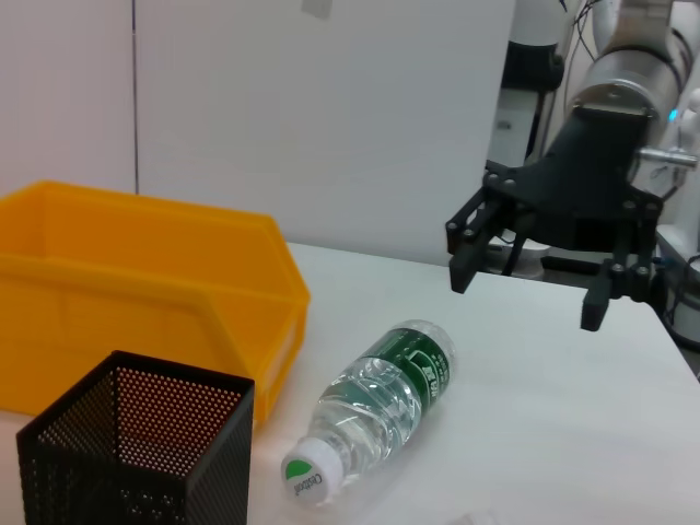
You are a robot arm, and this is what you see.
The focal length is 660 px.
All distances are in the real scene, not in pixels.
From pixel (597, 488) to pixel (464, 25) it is 0.468 m.
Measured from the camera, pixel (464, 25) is 0.687 m away.
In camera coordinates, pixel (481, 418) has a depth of 0.485 m.
